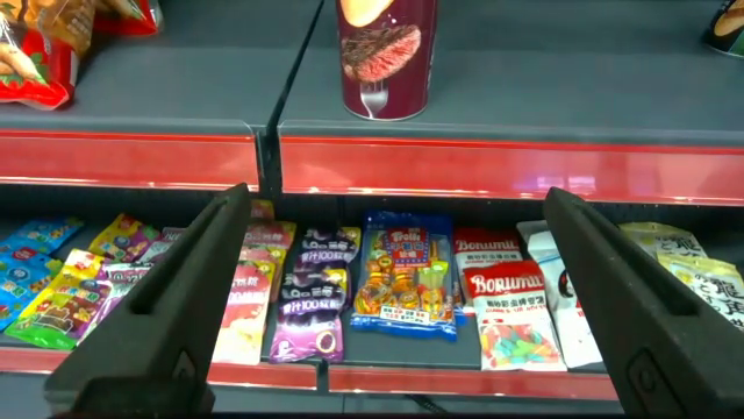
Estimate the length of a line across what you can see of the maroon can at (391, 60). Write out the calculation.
Physical size ≈ 6.0 cm
Edges: (341, 60), (430, 60)
Apparent size = 430 − 341 = 89 px
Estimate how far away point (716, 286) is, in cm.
63.7
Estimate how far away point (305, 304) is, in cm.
61.3
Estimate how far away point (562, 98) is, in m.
0.30
